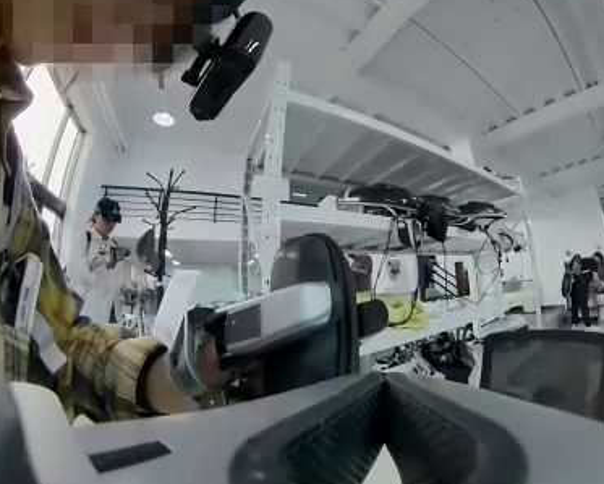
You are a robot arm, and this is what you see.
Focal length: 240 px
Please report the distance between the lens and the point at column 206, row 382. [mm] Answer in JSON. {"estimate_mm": 178}
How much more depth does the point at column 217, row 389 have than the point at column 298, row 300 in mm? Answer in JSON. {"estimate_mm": 41}
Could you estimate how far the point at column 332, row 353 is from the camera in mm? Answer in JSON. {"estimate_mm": 141}
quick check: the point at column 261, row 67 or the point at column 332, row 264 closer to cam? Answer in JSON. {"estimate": "point at column 332, row 264"}
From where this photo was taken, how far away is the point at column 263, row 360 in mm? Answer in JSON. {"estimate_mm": 161}
